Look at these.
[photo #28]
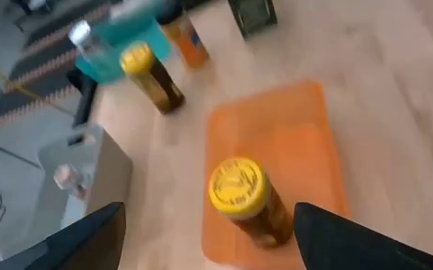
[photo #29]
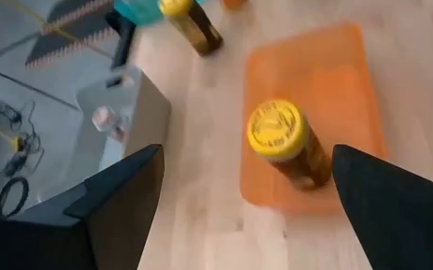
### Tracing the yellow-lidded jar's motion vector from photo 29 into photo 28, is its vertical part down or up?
down

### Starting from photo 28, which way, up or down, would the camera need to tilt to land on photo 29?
down

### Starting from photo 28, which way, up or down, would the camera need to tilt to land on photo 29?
down

